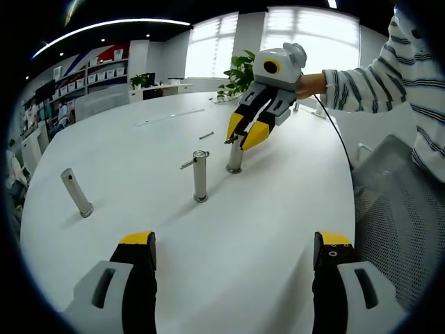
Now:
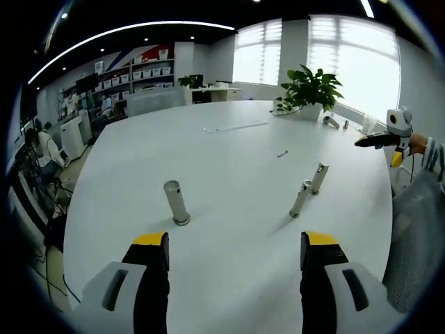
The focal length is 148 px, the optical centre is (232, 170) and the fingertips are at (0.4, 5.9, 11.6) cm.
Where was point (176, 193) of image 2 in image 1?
[69, 179]
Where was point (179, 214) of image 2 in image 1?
[81, 204]
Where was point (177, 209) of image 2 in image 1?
[77, 198]
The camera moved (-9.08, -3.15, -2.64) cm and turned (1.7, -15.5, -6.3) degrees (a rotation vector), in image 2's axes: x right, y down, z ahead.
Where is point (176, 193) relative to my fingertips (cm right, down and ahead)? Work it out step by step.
Same point in image 1: (69, 179)
Lens distortion: too large to triangulate
Depth by eye ≈ 16.1 cm
Right of the camera ≈ -6.4 cm
Down from the camera ≈ 2.7 cm
From the fingertips = (right, down, depth) - fingertips = (-6.4, 2.7, 16.1) - (0.4, 5.9, 11.6) = (-6.8, -3.2, 4.5) cm
If I closed now, would that point be between the fingertips? no
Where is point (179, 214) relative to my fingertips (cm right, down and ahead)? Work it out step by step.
Same point in image 1: (81, 204)
Lens distortion: too large to triangulate
Depth by eye ≈ 17.9 cm
Right of the camera ≈ -6.9 cm
Down from the camera ≈ 5.8 cm
From the fingertips = (right, down, depth) - fingertips = (-6.9, 5.8, 17.9) - (0.4, 5.9, 11.6) = (-7.3, -0.1, 6.3) cm
If I closed now, would that point be between the fingertips? no
